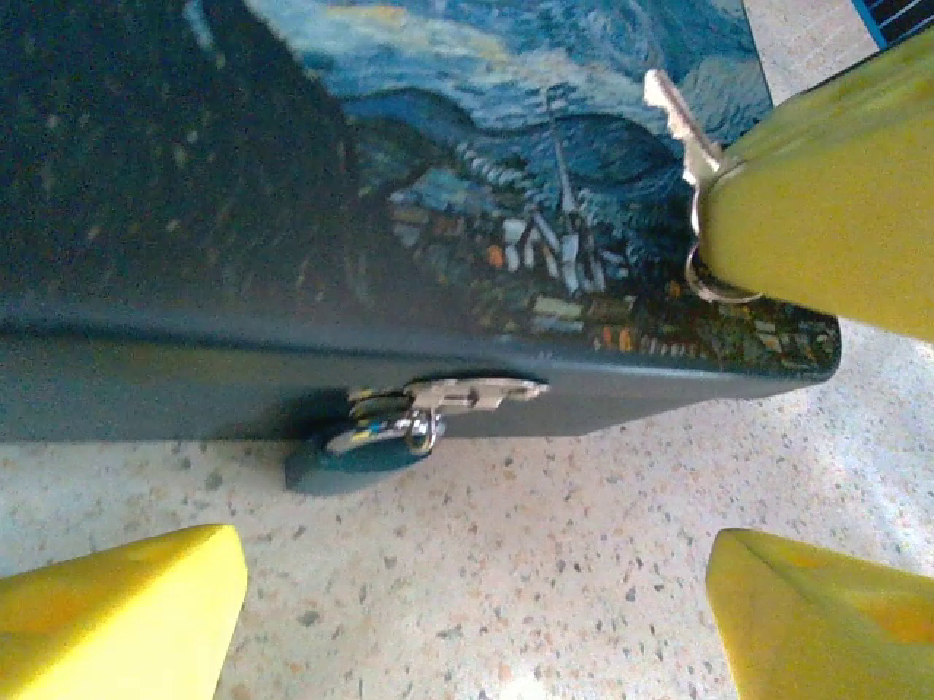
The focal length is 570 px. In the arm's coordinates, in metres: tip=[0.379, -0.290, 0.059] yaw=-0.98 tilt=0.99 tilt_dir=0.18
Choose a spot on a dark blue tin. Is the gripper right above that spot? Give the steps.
Dark blue tin: at (177, 191)
Going straight down, the gripper lands at: (371, 565)
Gap right in the picture ≈ -0.053 m
Gap up in the picture ≈ 0.032 m
Picture right, in the arm's axes = (cos(yaw), sin(yaw)) = (cos(-0.98), sin(-0.98)) = (0.557, -0.830)
Picture up, in the arm's axes = (-sin(yaw), cos(yaw)) = (0.830, 0.557)
Move = gap right × picture right + gap up × picture up = -0.053 × (0.557, -0.830) + 0.032 × (0.830, 0.557) = (-0.003, 0.062) m
Target = tip + move = (0.379, -0.290) + (-0.003, 0.062) = (0.376, -0.228) m
Distance to move = √((-0.003)² + 0.062²) = 0.062 m
Lined up (within 0.02 m)? 0.062 ≥ 0.02, so no
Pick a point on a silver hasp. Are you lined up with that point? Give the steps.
Silver hasp: at (475, 393)
Going straight down, the gripper lands at: (371, 565)
Gap right in the picture ≈ -0.011 m (measured parallel to the ground, though from here the point appears right of the landing spot)
Gap up in the picture ≈ 0.021 m
Picture right, in the arm's axes = (cos(yaw), sin(yaw)) = (cos(-0.98), sin(-0.98)) = (0.557, -0.830)
Picture up, in the arm's axes = (-sin(yaw), cos(yaw)) = (0.830, 0.557)
Move = gap right × picture right + gap up × picture up = -0.011 × (0.557, -0.830) + 0.021 × (0.830, 0.557) = (0.011, 0.021) m
Target = tip + move = (0.379, -0.290) + (0.011, 0.021) = (0.390, -0.269) m
Distance to move = √(0.011² + 0.021²) = 0.024 m
Lined up (within 0.02 m)? 0.024 ≥ 0.02, so no
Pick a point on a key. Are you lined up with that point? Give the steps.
Key: at (673, 120)
Going straight down, the gripper lands at: (371, 565)
Gap right in the picture ≈ 0.006 m
Gap up in the picture ≈ 0.057 m
Picture right, in the arm's axes = (cos(yaw), sin(yaw)) = (cos(-0.98), sin(-0.98)) = (0.557, -0.830)
Picture up, in the arm's axes = (-sin(yaw), cos(yaw)) = (0.830, 0.557)
Move = gap right × picture right + gap up × picture up = 0.006 × (0.557, -0.830) + 0.057 × (0.830, 0.557) = (0.051, 0.027) m
Target = tip + move = (0.379, -0.290) + (0.051, 0.027) = (0.430, -0.263) m
Distance to move = √(0.051² + 0.027²) = 0.058 m
Lined up (within 0.02 m)? 0.058 ≥ 0.02, so no
